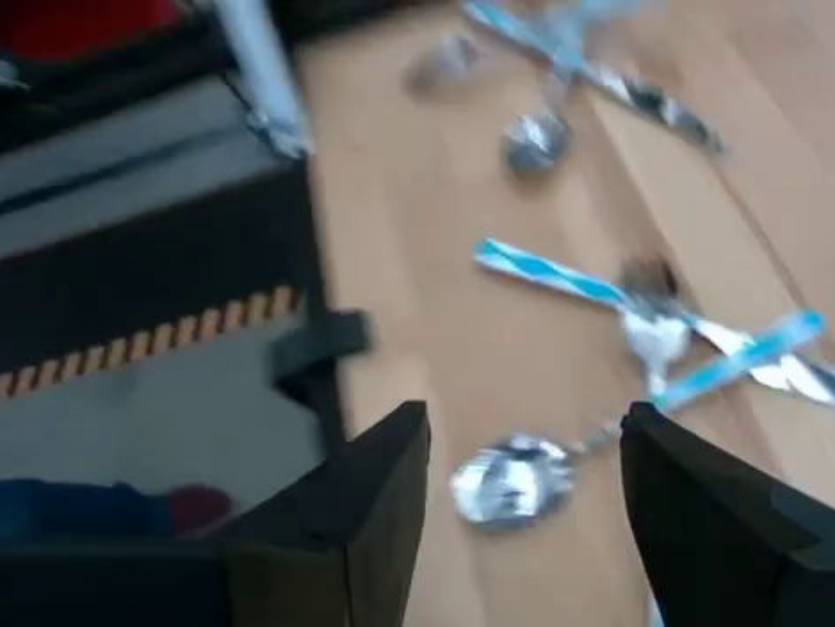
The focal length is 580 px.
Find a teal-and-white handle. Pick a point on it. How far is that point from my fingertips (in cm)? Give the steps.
Where the fingertips would meet: at (526, 421), depth ≈ 10.9 cm
Teal-and-white handle: at (506, 259), depth ≈ 29.9 cm
Forward = object depth − fingertip depth = 29.9 − 10.9 = 19.0 cm
Right of the fingertips ≈ 0.8 cm
Down from the fingertips ≈ -5.2 cm
Total distance = √(forward² + right² + down²) = √(19.0² + 0.8² + (-5.2)²) = 19.7 cm
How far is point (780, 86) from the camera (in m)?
0.325
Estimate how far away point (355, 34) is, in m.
0.418
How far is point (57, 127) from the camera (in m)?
0.399
